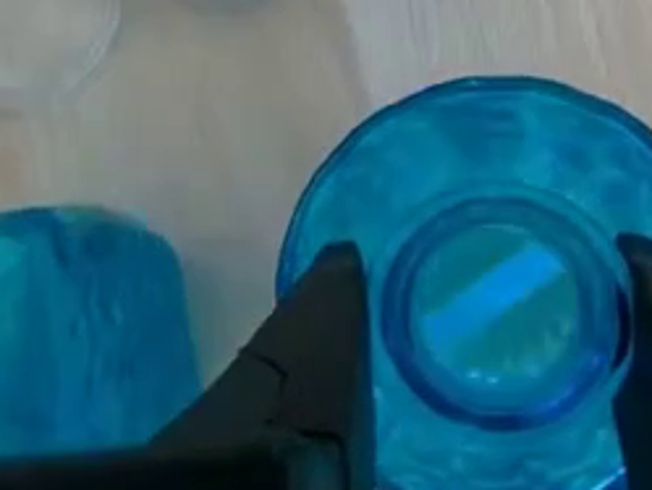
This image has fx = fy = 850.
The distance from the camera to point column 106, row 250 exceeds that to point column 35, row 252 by 0.025 meters.
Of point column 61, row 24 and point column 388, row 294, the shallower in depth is point column 388, row 294.
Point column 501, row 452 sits 0.101 meters from the camera.
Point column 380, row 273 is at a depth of 0.102 meters.
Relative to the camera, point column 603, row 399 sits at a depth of 0.098 meters.
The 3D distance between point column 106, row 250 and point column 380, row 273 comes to 0.077 meters.
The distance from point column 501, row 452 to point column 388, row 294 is 0.023 meters.
